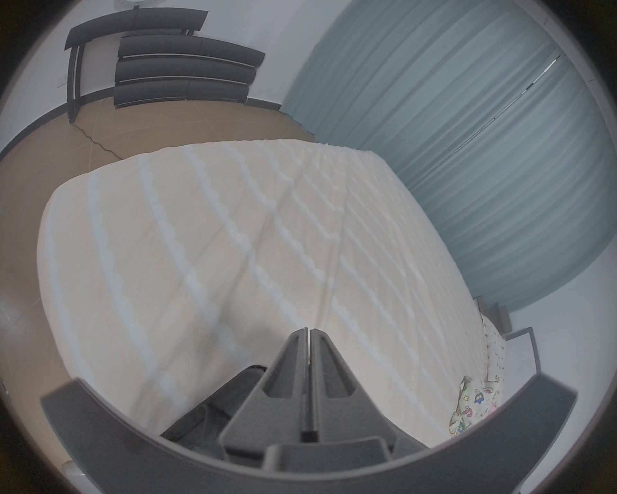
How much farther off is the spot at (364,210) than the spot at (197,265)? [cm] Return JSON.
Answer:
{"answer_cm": 27.7}
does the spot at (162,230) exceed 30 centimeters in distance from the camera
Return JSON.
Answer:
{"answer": false}
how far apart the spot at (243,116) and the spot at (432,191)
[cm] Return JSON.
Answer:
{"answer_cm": 177.1}
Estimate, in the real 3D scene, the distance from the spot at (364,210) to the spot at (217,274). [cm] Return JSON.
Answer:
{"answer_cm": 39.6}
